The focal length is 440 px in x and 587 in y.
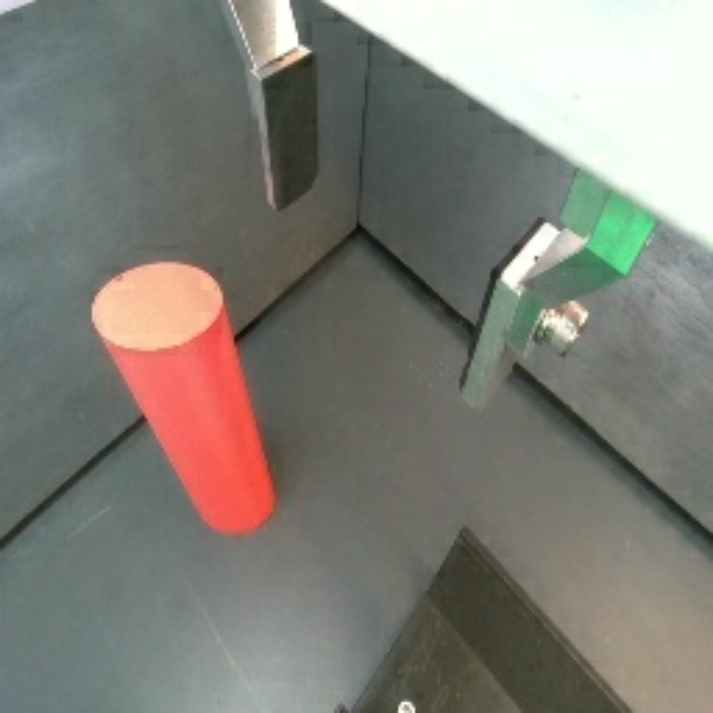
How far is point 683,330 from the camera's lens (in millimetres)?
284

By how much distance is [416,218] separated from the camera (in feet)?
1.258

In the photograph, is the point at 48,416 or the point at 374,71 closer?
the point at 48,416

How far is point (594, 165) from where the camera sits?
0.068 meters

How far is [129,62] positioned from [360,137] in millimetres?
195

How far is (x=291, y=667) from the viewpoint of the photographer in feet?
0.827

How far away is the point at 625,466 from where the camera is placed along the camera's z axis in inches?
12.09

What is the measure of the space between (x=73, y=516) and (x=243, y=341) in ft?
0.498

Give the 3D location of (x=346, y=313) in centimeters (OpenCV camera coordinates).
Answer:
(-0.1, -3.0, 37.5)

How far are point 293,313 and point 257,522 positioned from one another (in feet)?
0.466

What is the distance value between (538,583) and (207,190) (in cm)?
31.3

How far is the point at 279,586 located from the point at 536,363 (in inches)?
8.71

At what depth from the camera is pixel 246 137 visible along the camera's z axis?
35.1 centimetres

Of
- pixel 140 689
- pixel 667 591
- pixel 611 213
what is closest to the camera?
pixel 611 213

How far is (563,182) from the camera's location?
321 millimetres

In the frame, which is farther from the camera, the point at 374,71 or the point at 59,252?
the point at 374,71

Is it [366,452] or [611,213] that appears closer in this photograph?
[611,213]

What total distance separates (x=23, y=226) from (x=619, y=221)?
1.079ft

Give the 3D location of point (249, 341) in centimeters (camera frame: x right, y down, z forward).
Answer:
(-8.2, -1.1, 36.2)

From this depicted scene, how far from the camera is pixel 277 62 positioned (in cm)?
11.3

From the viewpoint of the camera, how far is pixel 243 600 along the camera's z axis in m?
0.269

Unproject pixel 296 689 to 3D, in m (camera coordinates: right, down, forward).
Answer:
(-0.029, 0.141, 0.247)

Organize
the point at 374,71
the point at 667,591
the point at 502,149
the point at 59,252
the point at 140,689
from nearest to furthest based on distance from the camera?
the point at 140,689
the point at 667,591
the point at 59,252
the point at 502,149
the point at 374,71
